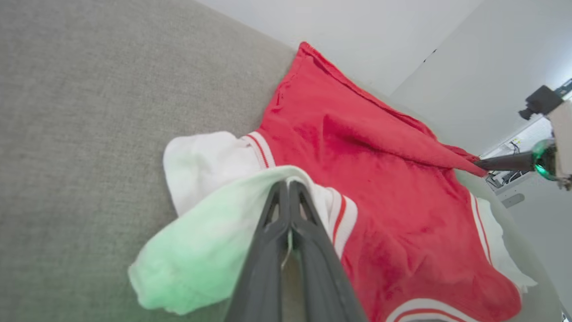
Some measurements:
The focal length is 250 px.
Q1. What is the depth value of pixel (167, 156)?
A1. Looks like 5.4 inches.

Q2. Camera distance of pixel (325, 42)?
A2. The camera is 22.9 inches from pixel (325, 42).

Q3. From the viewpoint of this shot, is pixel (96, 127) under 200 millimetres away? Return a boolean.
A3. True

